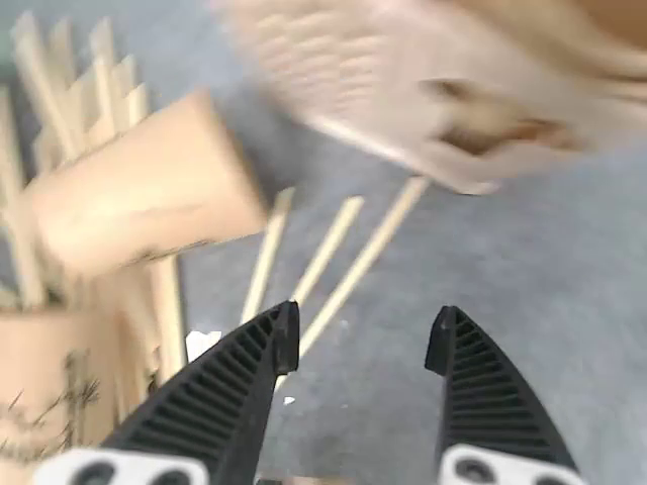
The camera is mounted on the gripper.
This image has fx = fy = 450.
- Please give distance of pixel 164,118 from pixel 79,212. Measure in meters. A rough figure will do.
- A straight line from pixel 164,118 to pixel 79,212 would be 0.05 m long.
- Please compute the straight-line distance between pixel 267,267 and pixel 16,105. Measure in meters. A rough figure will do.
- The actual distance between pixel 267,267 and pixel 16,105 is close to 0.17 m.
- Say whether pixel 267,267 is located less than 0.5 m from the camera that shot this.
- yep
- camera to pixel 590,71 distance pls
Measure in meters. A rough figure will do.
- The estimated depth of pixel 590,71 from the camera is 0.09 m.
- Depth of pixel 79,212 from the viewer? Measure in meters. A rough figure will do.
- In camera coordinates, pixel 79,212 has a depth of 0.19 m.
